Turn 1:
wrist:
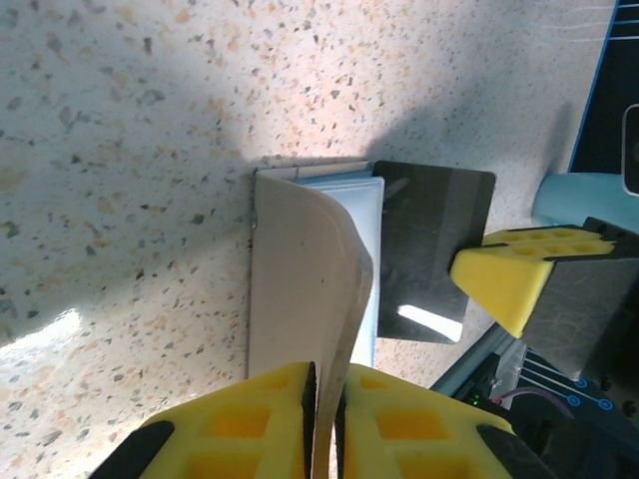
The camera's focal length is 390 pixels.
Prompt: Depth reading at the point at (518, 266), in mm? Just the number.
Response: 158

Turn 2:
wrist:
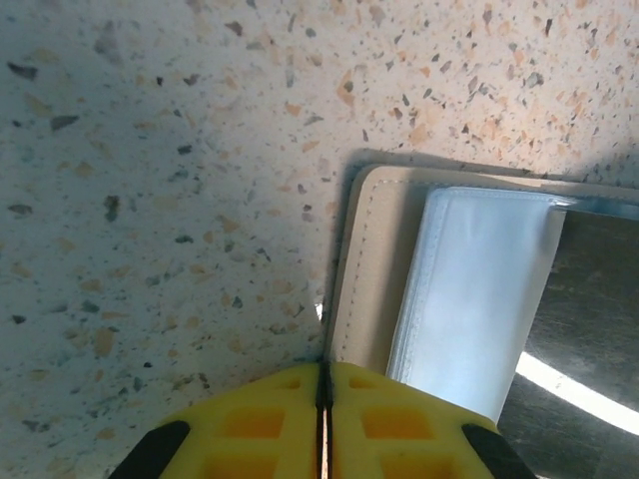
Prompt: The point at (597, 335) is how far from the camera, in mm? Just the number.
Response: 116

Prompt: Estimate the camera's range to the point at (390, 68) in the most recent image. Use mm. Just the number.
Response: 78

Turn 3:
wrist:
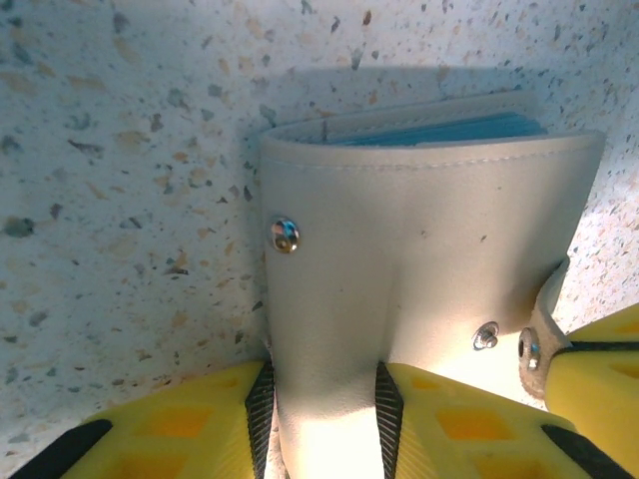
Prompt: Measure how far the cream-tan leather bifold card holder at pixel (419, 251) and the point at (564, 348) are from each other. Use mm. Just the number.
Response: 40

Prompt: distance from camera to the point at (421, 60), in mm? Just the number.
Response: 78

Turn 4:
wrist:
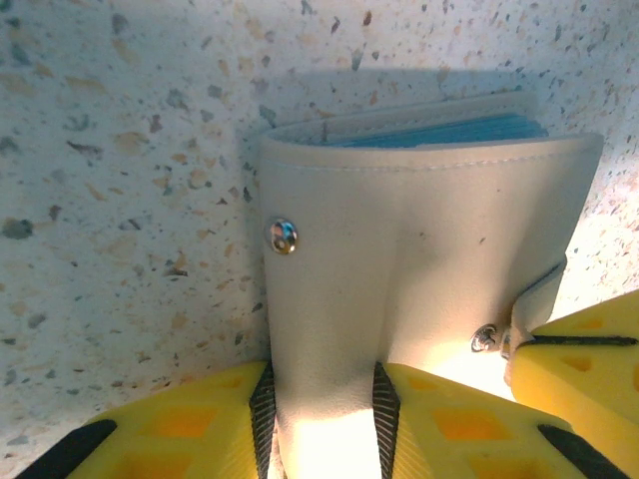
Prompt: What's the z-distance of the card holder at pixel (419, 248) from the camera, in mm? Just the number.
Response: 74

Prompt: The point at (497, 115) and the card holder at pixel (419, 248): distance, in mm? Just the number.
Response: 44

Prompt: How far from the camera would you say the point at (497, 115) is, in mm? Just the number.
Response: 93

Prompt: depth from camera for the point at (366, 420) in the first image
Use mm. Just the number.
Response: 63

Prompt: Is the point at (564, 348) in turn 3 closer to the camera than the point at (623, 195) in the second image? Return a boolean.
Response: true

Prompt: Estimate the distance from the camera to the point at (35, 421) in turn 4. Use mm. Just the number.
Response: 70

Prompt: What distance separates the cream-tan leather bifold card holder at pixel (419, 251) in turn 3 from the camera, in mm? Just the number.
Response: 74

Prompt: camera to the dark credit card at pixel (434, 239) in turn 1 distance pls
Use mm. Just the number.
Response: 176

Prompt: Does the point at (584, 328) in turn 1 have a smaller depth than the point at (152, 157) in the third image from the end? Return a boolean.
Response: false

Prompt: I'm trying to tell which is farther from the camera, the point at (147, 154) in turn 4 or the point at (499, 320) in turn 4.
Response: point at (499, 320) in turn 4

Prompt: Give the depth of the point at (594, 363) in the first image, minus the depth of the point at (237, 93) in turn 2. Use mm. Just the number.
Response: 98

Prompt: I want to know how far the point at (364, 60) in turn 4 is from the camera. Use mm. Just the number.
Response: 72

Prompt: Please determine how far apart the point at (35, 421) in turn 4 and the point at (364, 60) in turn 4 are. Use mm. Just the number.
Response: 90

